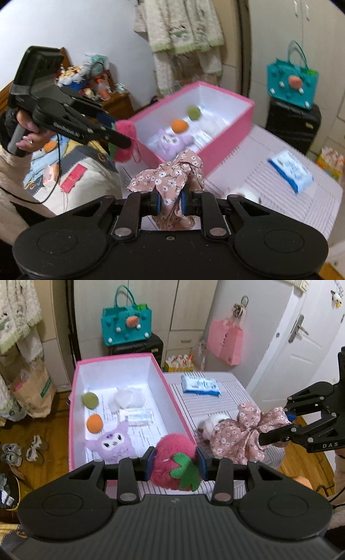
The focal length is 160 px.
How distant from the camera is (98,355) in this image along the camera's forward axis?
1.038m

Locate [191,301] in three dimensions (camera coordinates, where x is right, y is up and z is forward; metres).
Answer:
(0.135, 0.859, 1.021)

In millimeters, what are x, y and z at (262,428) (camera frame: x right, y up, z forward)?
(111, -19, 180)

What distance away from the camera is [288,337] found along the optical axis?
2.428 feet

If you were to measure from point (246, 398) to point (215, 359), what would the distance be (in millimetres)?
826

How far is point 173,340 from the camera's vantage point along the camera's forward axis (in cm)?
125.6

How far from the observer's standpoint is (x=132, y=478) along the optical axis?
79 mm

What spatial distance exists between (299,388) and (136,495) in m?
1.814

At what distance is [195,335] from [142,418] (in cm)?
120.4

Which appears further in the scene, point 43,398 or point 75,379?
point 43,398

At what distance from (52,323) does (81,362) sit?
2.892 ft

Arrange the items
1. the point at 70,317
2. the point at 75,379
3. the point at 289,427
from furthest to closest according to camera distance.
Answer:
1. the point at 70,317
2. the point at 75,379
3. the point at 289,427

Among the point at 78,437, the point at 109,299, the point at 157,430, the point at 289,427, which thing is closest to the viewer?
the point at 289,427

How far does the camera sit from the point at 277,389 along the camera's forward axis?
116.5cm

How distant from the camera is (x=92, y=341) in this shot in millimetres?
930

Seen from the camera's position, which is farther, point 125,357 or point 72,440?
point 125,357

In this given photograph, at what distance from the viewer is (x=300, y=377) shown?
113.7 cm

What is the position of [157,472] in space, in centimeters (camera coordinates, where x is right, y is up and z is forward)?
(-1.5, -5.3, 13.8)

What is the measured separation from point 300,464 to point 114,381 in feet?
5.538

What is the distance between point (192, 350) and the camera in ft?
4.603

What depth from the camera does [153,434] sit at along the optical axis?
0.380 m

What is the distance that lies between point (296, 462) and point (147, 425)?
5.006 feet

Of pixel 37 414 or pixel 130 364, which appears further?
pixel 37 414
